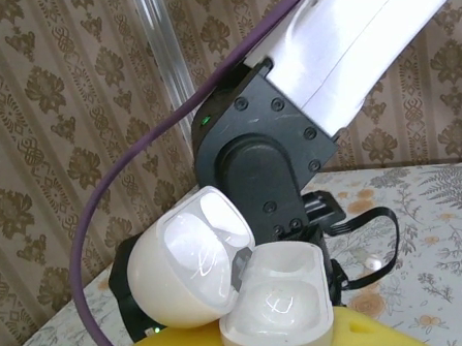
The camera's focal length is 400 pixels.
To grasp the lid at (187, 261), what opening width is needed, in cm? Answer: around 2.0cm
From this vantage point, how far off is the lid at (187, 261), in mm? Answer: around 68mm
